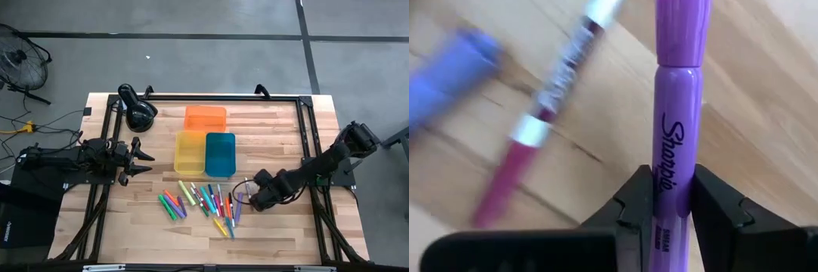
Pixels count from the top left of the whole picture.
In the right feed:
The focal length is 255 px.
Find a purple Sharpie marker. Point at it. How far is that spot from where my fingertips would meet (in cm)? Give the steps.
Where the fingertips would meet: at (670, 175), depth ≈ 10.9 cm
Purple Sharpie marker: at (676, 107), depth ≈ 8.0 cm
Ahead = object depth − fingertip depth = 8.0 − 10.9 = -2.9 cm
Right of the fingertips ≈ -0.1 cm
Down from the fingertips ≈ -2.6 cm
Straight-line distance = √(ahead² + right² + down²) = √((-2.9)² + (-0.1)² + (-2.6)²) = 3.9 cm
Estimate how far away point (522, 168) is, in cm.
11.6
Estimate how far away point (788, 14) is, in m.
0.117
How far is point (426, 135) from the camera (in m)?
0.117
